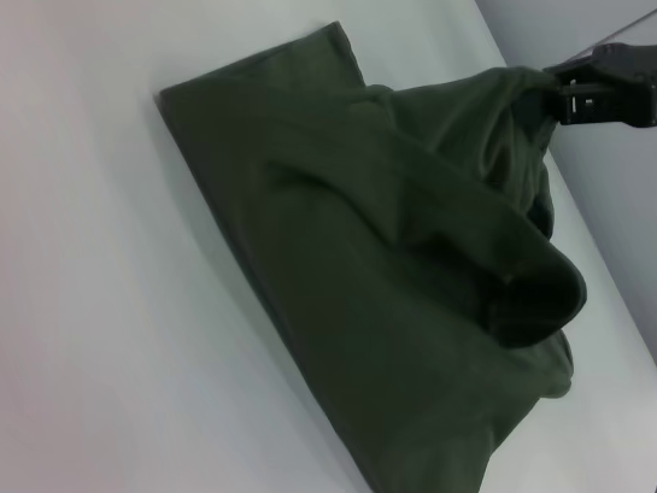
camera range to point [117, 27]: 0.33 m
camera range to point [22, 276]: 0.24 m
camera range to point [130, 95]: 0.32 m
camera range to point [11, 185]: 0.26 m
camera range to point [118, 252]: 0.28 m
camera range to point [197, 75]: 0.36 m
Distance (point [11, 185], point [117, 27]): 0.11 m
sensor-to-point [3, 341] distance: 0.23 m
